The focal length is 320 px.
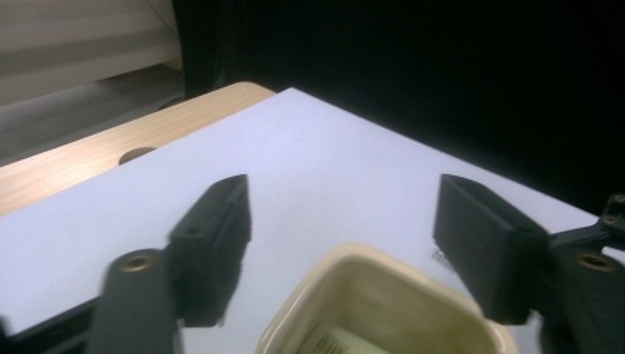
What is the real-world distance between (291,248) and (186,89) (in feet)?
4.648

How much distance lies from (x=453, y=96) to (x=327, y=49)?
395mm

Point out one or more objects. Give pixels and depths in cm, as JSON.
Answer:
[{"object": "cup", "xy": [383, 294], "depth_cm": 15.2}]

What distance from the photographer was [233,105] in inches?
19.14

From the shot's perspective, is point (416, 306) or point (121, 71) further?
point (121, 71)

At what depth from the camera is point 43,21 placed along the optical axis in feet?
3.477

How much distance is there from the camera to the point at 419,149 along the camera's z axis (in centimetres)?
41.5

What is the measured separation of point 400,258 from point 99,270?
236mm

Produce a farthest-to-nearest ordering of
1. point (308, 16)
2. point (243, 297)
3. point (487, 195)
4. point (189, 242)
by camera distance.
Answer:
point (308, 16) → point (243, 297) → point (487, 195) → point (189, 242)

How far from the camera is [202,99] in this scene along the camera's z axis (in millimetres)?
486

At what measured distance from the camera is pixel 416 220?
31.5cm

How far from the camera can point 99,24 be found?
1.192m

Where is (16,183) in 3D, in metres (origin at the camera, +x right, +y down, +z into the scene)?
(-0.292, 0.006, 0.314)

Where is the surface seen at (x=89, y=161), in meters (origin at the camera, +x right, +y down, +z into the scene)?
(-0.247, -0.018, 0.351)

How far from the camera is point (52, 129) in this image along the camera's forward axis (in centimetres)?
136.8

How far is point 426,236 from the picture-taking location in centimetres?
29.9

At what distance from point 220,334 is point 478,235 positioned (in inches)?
7.38

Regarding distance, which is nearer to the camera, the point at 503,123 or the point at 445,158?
the point at 445,158
